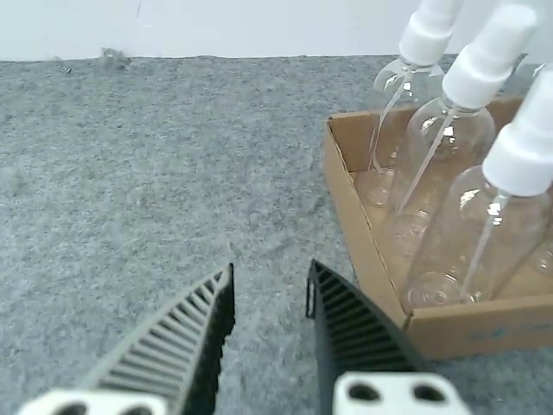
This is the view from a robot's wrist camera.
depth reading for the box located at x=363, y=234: 228 millimeters
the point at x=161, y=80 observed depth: 403 millimeters
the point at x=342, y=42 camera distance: 438 millimeters
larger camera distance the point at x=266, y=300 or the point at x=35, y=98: the point at x=35, y=98
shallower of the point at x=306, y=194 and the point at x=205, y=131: the point at x=306, y=194
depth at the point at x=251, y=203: 295 millimeters
